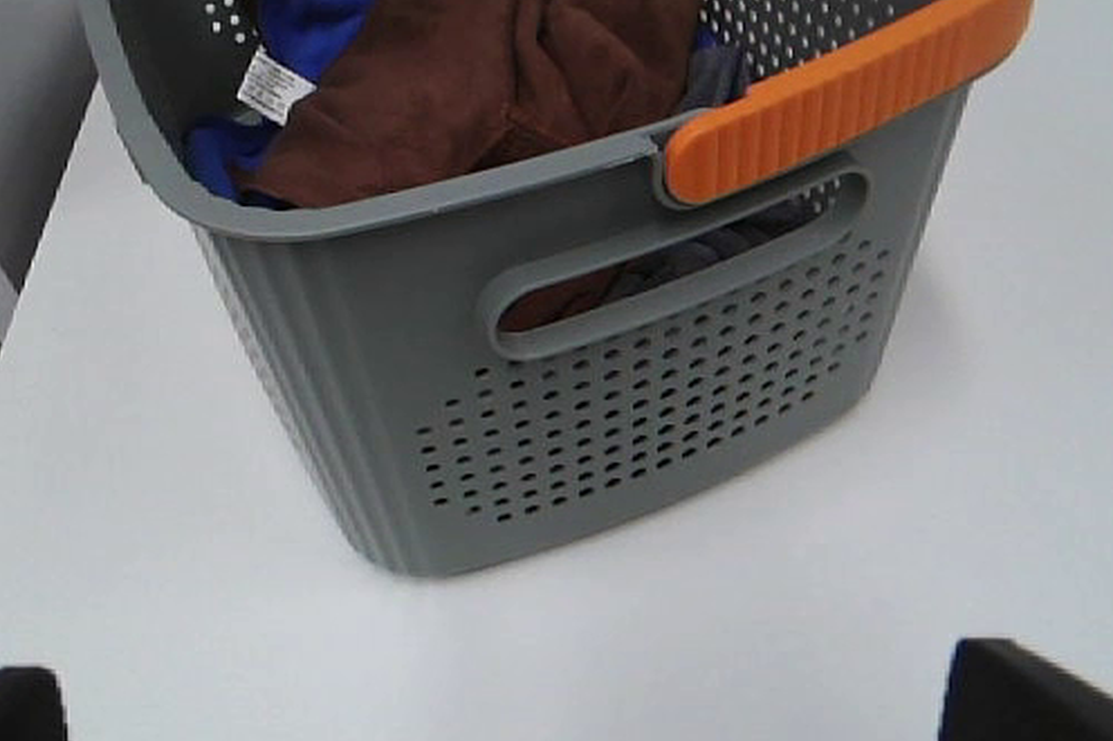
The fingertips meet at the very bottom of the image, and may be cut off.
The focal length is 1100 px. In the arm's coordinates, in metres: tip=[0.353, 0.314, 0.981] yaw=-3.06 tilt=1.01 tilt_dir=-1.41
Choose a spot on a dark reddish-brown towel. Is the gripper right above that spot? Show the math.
Dark reddish-brown towel: at (479, 61)
Going straight down, the gripper lands: below the image
Offset right in the image ~ -0.023 m
Offset up in the image ~ 0.373 m
Image right, in the arm's axes = (cos(yaw), sin(yaw)) = (cos(-3.06), sin(-3.06)) = (-0.997, -0.082)
Image up, in the arm's axes = (-sin(yaw), cos(yaw)) = (0.082, -0.997)
Move = offset right * image right + offset up * image up = -0.023 * (-0.997, -0.082) + 0.373 * (0.082, -0.997) = (0.054, -0.370) m
Target = tip + move = (0.353, 0.314) + (0.054, -0.370) = (0.407, -0.056) m
Distance to move = sqrt(0.054**2 + (-0.370)**2) = 0.374 m
Lined up (within 0.02 m)? 0.374 >= 0.02, so no
